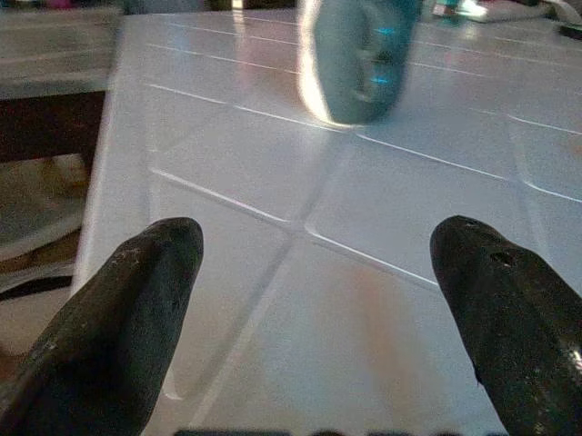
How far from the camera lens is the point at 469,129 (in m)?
0.274

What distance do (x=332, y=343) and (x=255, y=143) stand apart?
0.155 metres

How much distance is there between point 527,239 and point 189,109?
0.805 feet

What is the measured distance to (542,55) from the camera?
435 mm

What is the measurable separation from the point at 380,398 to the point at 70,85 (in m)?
0.399

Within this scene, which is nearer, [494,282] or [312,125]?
[494,282]

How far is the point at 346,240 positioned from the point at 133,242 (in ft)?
0.375

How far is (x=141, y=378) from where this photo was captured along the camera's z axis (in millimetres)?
67

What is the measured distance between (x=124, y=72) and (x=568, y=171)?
0.382m

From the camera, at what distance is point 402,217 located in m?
0.191

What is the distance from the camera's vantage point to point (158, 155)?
0.762 ft

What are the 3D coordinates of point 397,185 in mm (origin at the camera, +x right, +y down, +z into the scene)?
(59, -18, 214)

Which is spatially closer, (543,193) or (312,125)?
(543,193)

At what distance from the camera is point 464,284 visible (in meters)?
0.084

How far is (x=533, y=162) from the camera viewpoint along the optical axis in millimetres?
241

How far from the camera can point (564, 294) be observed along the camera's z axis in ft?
0.203

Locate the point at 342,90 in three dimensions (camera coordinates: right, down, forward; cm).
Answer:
(3.0, -8.1, 23.6)

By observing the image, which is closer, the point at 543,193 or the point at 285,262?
the point at 285,262

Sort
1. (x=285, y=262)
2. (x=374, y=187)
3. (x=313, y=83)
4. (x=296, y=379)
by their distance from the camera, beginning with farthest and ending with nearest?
(x=313, y=83) → (x=374, y=187) → (x=285, y=262) → (x=296, y=379)

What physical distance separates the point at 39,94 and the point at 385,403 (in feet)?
1.359

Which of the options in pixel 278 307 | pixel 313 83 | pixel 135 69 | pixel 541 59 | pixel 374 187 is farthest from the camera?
pixel 541 59

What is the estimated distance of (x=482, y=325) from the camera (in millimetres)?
76

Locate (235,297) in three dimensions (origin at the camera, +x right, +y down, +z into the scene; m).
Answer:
(-0.024, 0.032, 0.146)
